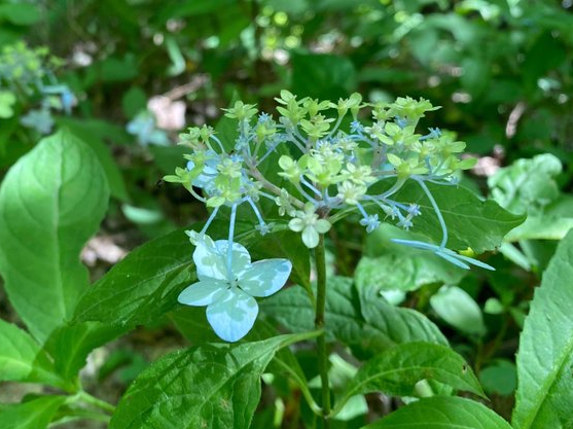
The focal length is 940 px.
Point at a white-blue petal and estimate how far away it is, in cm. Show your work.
Position in the image: (233, 315)
Edge pixels: (216, 333), (249, 295)
Span in the image = √((249 - 216)² + (333 - 295)²) = 50 px
True span ≈ 1.3 cm
Depth = focal length · true span / span in the image = 940 · 1.3 / 50 = 24.4 cm
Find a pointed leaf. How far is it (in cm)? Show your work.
Position in the image: (47, 228)
Edge pixels: (33, 335), (64, 130)
Span in the image = √((64 - 33)² + (335 - 130)²) = 207 px
True span ≈ 7.5 cm
Depth = focal length · true span / span in the image = 940 · 7.5 / 207 = 34.1 cm
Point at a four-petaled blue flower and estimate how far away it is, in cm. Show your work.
Position in the image: (231, 285)
Edge pixels: (206, 317), (271, 258)
Span in the image = √((271 - 206)² + (317 - 258)²) = 88 px
True span ≈ 2.2 cm
Depth = focal length · true span / span in the image = 940 · 2.2 / 88 = 23.5 cm
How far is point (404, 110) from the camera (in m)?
0.250
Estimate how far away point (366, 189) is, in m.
0.239
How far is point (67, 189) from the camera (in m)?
0.346
